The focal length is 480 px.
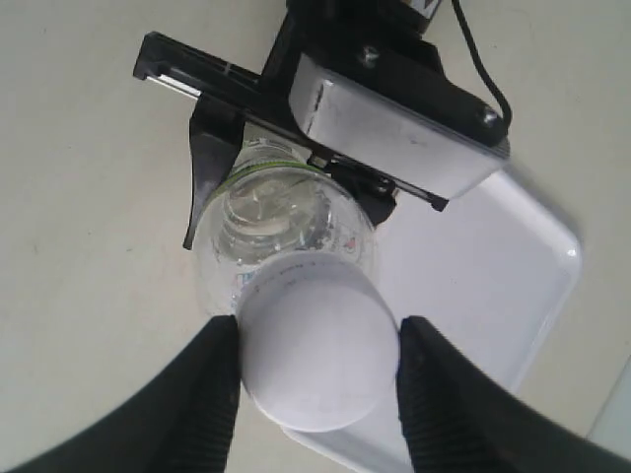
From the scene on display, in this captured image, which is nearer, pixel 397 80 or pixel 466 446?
pixel 466 446

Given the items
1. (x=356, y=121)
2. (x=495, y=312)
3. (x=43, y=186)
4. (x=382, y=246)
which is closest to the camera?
(x=356, y=121)

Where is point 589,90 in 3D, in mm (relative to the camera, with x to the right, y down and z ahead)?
(241, -110, 430)

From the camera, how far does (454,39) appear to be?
375 millimetres

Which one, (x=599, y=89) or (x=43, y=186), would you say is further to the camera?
(x=599, y=89)

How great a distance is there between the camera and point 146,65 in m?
0.21

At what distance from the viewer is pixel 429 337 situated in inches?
4.07

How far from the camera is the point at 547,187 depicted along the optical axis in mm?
425

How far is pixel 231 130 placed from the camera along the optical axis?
22.4 cm

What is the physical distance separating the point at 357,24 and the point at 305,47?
45 mm

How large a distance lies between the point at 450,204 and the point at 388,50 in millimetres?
247

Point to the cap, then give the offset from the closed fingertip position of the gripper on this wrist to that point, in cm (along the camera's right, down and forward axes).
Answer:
(315, 360), offset (-0.1, -0.5, -2.5)

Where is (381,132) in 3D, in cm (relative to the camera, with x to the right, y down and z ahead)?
(2.2, -2.8, 16.1)

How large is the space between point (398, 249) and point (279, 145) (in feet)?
0.56

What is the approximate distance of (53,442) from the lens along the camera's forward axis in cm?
31.0

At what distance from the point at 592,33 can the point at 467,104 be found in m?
0.34

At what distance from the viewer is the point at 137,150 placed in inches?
11.97

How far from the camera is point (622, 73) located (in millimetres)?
442
